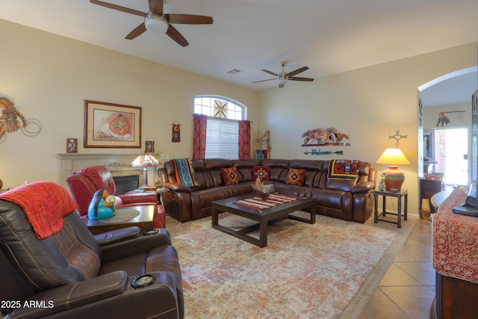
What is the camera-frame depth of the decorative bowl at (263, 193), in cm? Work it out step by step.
Edge pixels: (252, 188), (273, 188)
True size parallel to the image plane ≈ 33.2 cm
Size in the image = 273 - 252 = 21 px
Focal length ≈ 220 px
Distance from the camera = focal length · true size / size in the image = 220 · 33.2 / 21 = 347.8 cm
